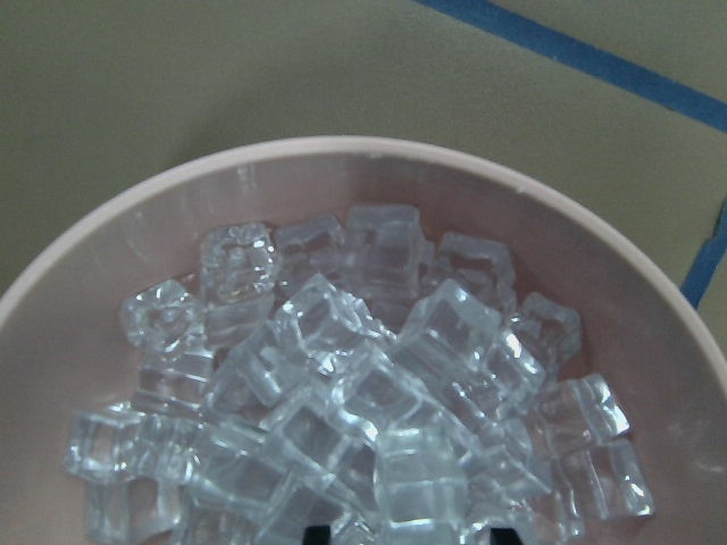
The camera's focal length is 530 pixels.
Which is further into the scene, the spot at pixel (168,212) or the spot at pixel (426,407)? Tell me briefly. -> Looks like the spot at pixel (426,407).
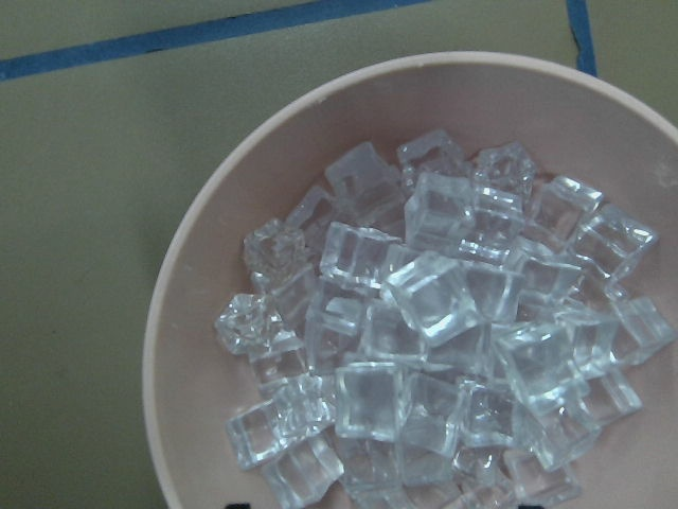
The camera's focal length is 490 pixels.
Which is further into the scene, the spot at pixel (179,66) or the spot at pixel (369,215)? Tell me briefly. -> Looks like the spot at pixel (179,66).
